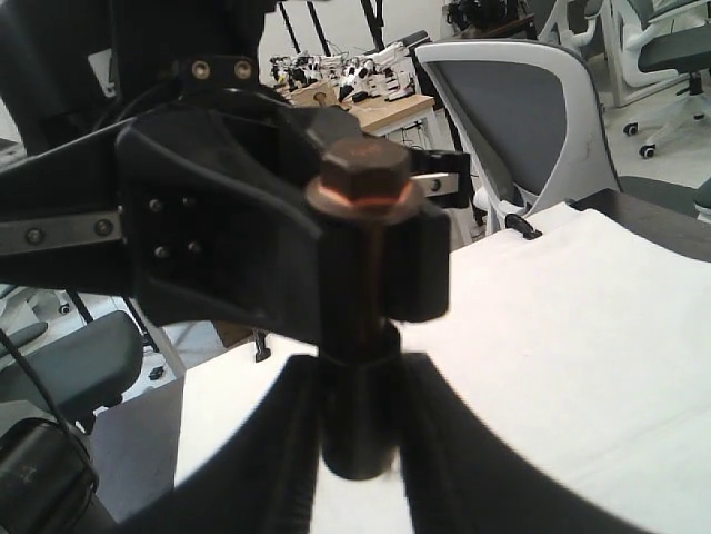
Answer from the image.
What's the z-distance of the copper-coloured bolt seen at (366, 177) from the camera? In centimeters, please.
The photo places the copper-coloured bolt seen at (366, 177) at a depth of 8.7 cm.

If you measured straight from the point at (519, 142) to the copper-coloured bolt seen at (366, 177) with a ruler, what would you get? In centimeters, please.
The segment joining the point at (519, 142) and the copper-coloured bolt seen at (366, 177) has a length of 108.6 cm.

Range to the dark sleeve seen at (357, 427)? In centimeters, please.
The dark sleeve seen at (357, 427) has a depth from the camera of 10.8 cm.

